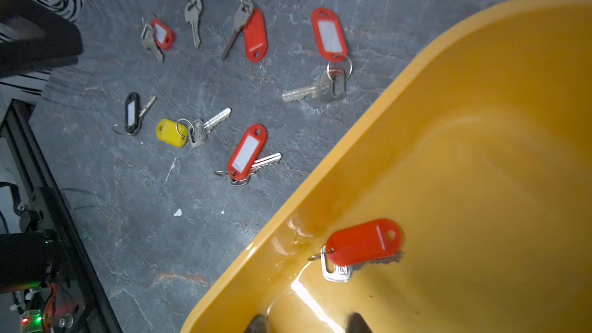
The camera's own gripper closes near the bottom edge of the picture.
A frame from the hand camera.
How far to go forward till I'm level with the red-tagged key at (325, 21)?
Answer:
Roughly 5.6 inches.
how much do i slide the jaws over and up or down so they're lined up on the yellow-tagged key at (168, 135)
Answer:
5.8 inches left, 1.5 inches up.
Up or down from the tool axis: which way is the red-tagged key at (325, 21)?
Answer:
Up.
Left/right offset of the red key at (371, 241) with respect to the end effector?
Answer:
1.6 inches right.
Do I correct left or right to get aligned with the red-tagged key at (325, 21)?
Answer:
Right.
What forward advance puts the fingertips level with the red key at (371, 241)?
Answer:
Roughly 2.0 inches.
